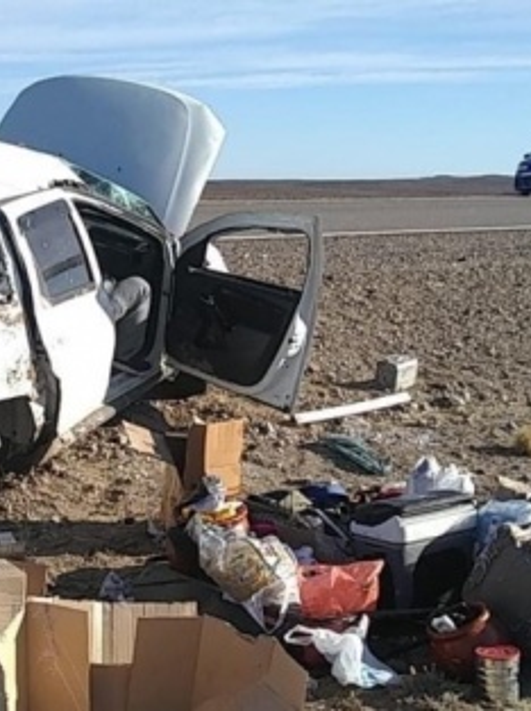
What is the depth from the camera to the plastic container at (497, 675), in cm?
525.0
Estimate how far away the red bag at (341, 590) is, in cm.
574.6
